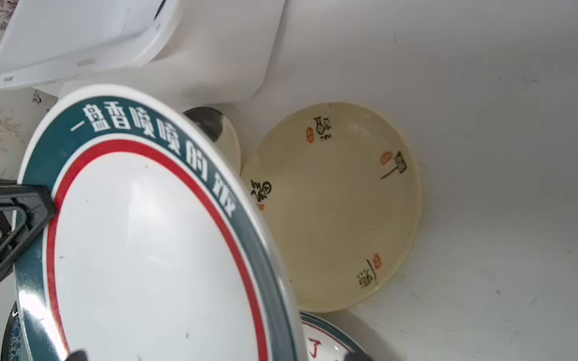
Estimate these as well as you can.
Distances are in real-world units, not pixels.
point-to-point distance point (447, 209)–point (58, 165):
23.5 centimetres.
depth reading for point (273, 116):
37.4 centimetres.
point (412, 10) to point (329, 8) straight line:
7.9 centimetres.
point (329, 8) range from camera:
37.5 centimetres.
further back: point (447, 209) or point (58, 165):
Point (447, 209).
